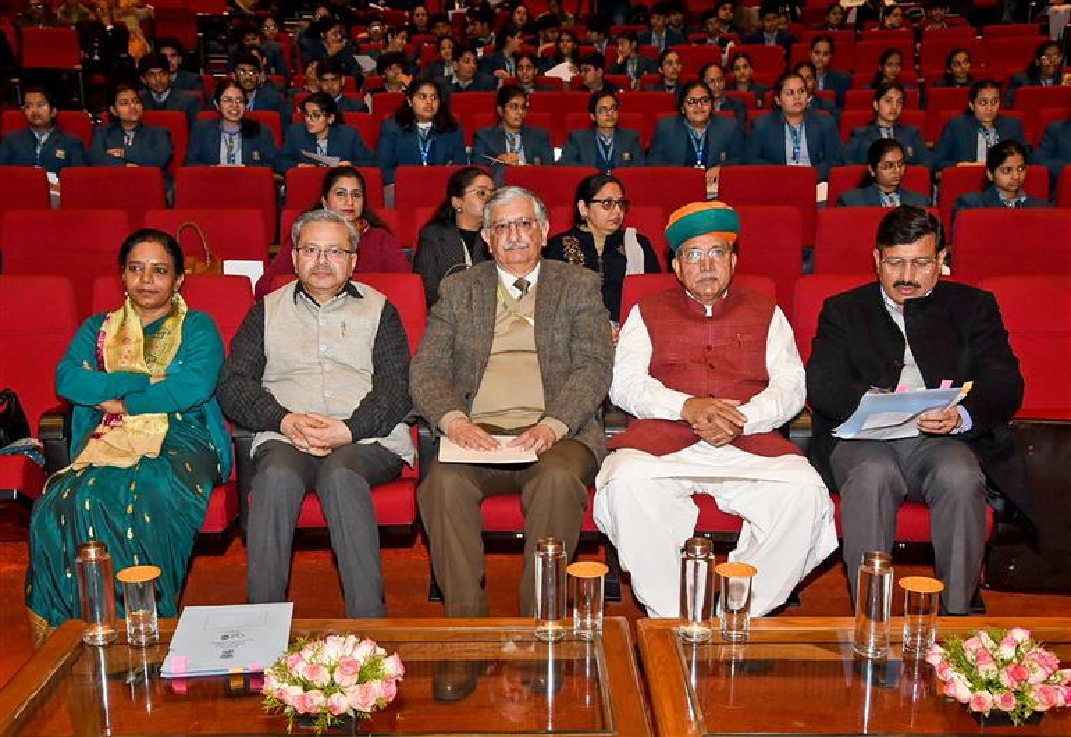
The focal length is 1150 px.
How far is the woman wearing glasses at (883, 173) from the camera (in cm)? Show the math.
Edge pixels: (837, 202), (930, 202)
True size ≈ 39.6 cm
Size in the image = 930 − 837 = 93 px
Distance = focal length × true size ÷ size in the image = 1150 × 39.6 ÷ 93 = 489.7 cm
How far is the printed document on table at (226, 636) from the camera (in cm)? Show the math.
Edge pixels: (169, 642), (290, 638)
True size ≈ 22.0 cm
Size in the image = √((290 − 169)² + (642 − 638)²) = 121 px
Distance = focal length × true size ÷ size in the image = 1150 × 22.0 ÷ 121 = 209.1 cm
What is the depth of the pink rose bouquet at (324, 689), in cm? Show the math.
Edge pixels: (263, 679), (403, 679)
True size ≈ 22.5 cm
Size in the image = 403 − 263 = 140 px
Distance = focal length × true size ÷ size in the image = 1150 × 22.5 ÷ 140 = 184.8 cm
